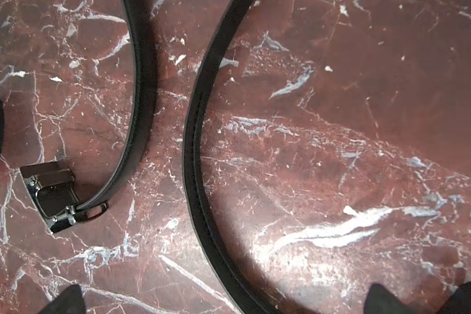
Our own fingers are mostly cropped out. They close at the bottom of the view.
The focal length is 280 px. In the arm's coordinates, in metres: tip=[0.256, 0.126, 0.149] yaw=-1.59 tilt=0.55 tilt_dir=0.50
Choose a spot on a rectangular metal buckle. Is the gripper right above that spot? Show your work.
Rectangular metal buckle: at (54, 191)
Spot straight below the gripper: (274, 207)
Offset right in the image ≈ -0.211 m
Offset up in the image ≈ 0.003 m
Image right, in the arm's axes = (cos(yaw), sin(yaw)) = (cos(-1.59), sin(-1.59)) = (-0.019, -1.000)
Image up, in the arm's axes = (-sin(yaw), cos(yaw)) = (1.000, -0.019)
Move = offset right × image right + offset up × image up = -0.211 × (-0.019, -1.000) + 0.003 × (1.000, -0.019) = (0.007, 0.211) m
Target = tip + move = (0.256, 0.126) + (0.007, 0.211) = (0.263, 0.337) m
Distance to move = √(0.007² + 0.211²) = 0.211 m
Lined up (within 0.02 m)? 0.211 ≥ 0.02, so no
